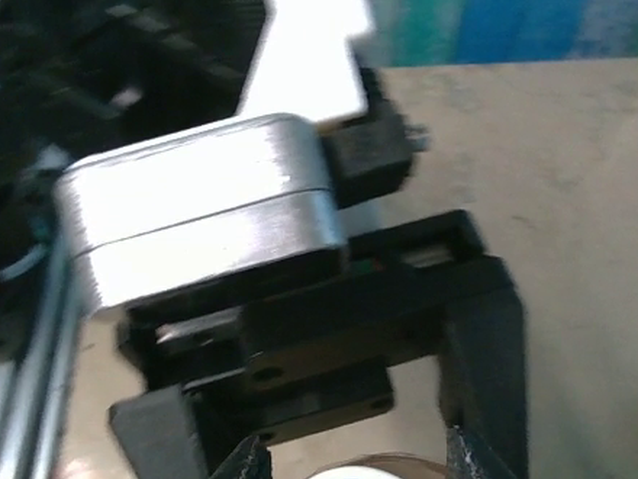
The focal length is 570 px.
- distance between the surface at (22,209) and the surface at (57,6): 28.5 cm
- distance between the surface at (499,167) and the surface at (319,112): 48.5 cm
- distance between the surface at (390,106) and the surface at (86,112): 13.9 cm
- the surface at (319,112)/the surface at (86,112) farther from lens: the surface at (86,112)
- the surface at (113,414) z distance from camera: 13.4 cm
